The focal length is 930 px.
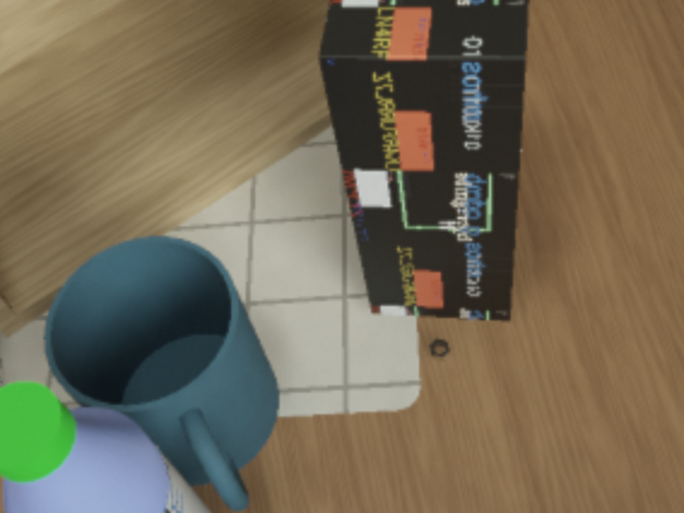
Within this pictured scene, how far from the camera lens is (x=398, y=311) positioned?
0.493 meters

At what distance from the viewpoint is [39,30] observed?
0.614 m

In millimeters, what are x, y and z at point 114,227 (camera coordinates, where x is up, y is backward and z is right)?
(16, -538, -131)

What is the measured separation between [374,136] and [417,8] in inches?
2.08

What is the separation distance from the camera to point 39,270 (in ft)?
1.732

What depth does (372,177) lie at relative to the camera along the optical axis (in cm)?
39.5

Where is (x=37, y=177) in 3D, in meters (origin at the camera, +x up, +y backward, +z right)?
(0.048, -0.566, -0.185)

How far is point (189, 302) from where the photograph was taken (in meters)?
0.472

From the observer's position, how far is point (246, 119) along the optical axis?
0.569 metres

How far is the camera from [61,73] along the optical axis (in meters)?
0.610

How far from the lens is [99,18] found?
634 millimetres

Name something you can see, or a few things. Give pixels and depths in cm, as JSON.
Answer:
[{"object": "box", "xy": [432, 107], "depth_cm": 35.3}, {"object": "mug", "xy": [157, 345], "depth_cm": 49.7}, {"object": "bottle", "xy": [102, 502], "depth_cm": 31.5}]
